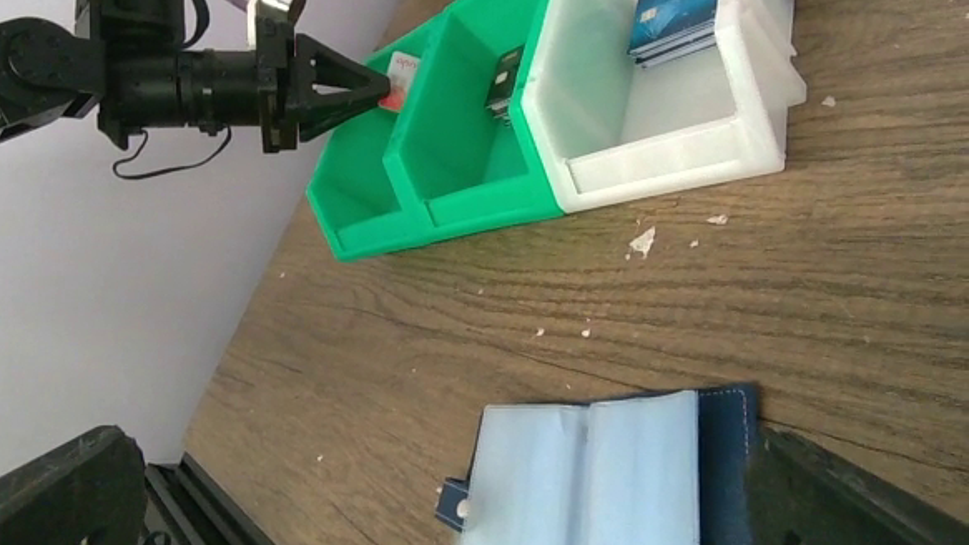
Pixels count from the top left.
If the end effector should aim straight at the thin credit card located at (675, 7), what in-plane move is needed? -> 14.0 centimeters right and 3.1 centimeters up, then it's aligned.
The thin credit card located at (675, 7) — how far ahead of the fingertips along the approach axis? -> 34.3 centimeters ahead.
